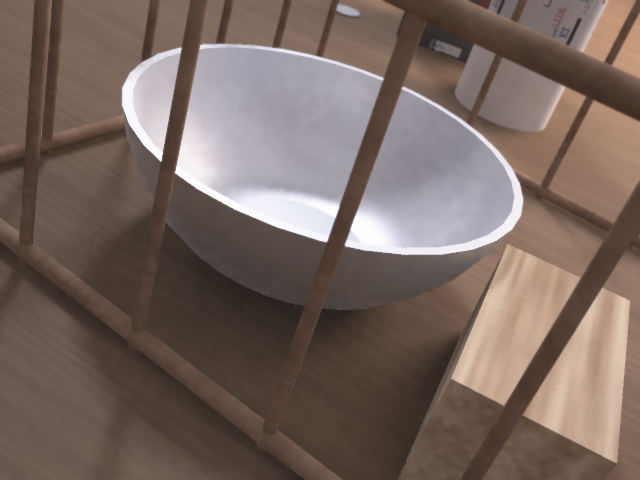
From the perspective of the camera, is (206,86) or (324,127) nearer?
(206,86)

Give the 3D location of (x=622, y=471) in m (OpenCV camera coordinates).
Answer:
(0.090, 0.069, 0.217)

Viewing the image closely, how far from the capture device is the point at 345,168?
29.6 centimetres

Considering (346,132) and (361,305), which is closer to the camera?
(361,305)

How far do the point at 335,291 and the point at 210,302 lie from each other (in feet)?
0.156

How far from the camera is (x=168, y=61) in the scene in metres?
0.253

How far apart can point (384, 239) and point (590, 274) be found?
0.510 feet

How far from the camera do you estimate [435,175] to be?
0.923 feet

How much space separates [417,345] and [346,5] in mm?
376

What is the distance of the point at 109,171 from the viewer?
27.3 centimetres

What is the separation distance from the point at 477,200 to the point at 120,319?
131 mm

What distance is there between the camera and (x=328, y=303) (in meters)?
0.211

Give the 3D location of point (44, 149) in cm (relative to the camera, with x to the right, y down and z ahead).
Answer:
(-10.1, -3.3, 26.6)

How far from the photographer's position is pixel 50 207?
0.804 ft

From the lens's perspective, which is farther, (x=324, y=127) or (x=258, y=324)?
(x=324, y=127)

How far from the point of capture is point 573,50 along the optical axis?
11.3 centimetres

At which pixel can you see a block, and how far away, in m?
(496, 361), 0.180 m

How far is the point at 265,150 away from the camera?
29.1cm
